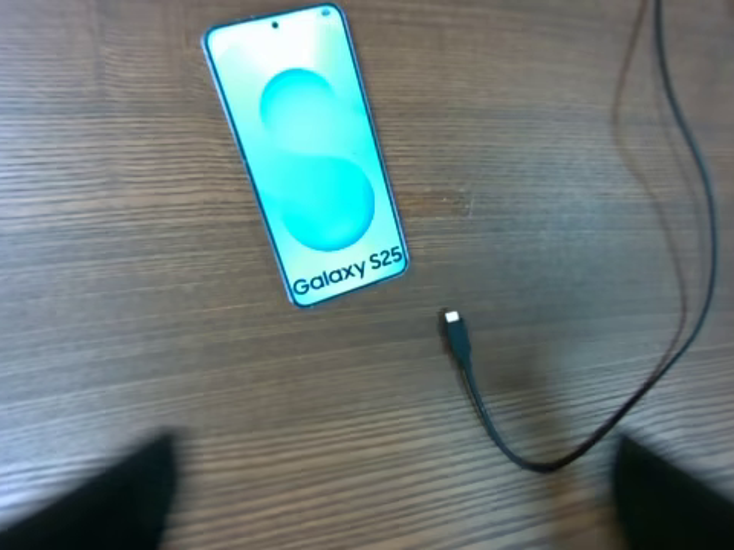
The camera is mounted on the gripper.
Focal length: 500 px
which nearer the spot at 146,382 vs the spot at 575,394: The spot at 146,382
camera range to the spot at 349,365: 0.297m
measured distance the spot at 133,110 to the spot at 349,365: 0.174m
